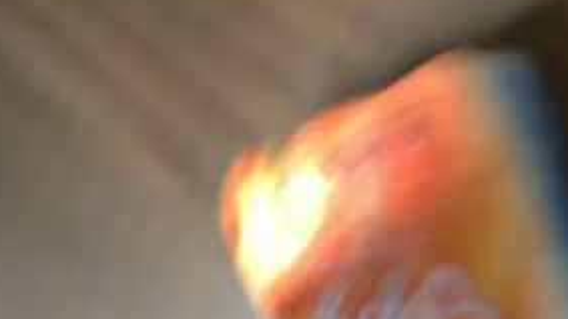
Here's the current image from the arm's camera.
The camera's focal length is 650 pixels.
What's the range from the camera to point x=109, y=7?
roughly 15.6cm
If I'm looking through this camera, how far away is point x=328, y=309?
roughly 9.6cm
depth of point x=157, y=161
roughly 15.4cm
